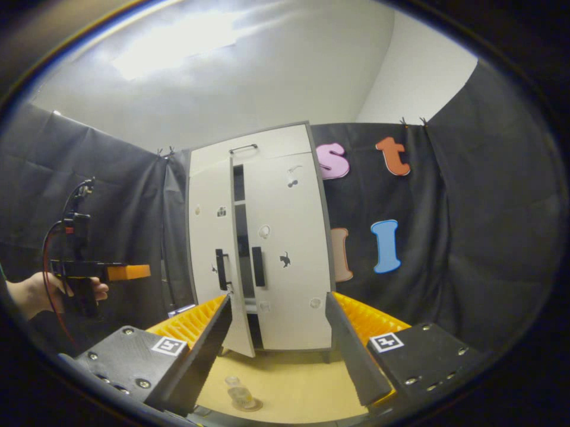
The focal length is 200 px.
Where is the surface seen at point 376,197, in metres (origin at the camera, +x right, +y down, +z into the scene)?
(0.504, -0.100, 0.956)

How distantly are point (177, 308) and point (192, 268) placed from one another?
70.4cm

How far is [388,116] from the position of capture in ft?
5.190

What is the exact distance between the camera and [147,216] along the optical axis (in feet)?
3.129

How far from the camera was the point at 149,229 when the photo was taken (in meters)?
0.958

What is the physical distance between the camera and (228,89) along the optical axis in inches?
68.68

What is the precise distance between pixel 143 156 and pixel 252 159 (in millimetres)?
820

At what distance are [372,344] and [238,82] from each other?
248.4 cm

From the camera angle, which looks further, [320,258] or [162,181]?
[162,181]

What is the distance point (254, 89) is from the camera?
1.835 metres

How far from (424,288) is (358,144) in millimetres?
1063

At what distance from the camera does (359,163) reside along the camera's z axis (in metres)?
0.996

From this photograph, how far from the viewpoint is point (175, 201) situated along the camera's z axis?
1101 millimetres

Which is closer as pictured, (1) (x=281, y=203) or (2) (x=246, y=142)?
(1) (x=281, y=203)

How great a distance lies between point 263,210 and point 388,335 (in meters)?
0.600

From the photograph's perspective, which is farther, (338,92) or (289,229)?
(338,92)

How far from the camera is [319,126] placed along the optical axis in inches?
43.07

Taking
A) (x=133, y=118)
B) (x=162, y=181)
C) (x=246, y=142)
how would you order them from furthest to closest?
(x=133, y=118)
(x=162, y=181)
(x=246, y=142)

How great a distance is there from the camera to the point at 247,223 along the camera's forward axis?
0.648 metres

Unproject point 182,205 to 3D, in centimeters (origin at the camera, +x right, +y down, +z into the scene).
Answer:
(-66.8, -6.3, 111.4)

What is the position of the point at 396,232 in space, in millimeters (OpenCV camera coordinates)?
(618, 116, 914)

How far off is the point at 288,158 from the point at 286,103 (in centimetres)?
206.9

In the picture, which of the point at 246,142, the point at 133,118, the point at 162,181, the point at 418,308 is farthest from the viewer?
the point at 133,118
